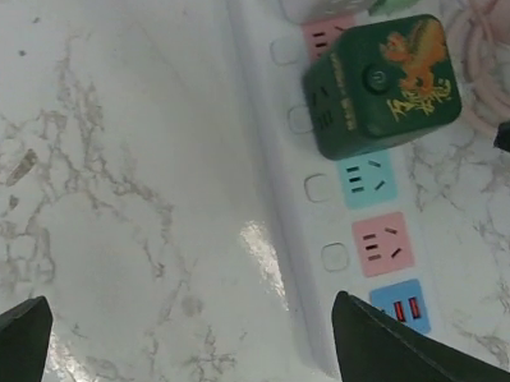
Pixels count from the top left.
The TCP must translate sideways to align with the white power strip located at (x=364, y=258), by 4 inches to the right.
The along-axis distance from the fingertips to the dark green cube works out to 5 inches.
Projected onto the approach axis, the distance from the fingertips to the white power strip located at (x=364, y=258) comes to 4 inches.
Measured sideways from the fingers, the position of the dark green cube is 4 inches to the right.
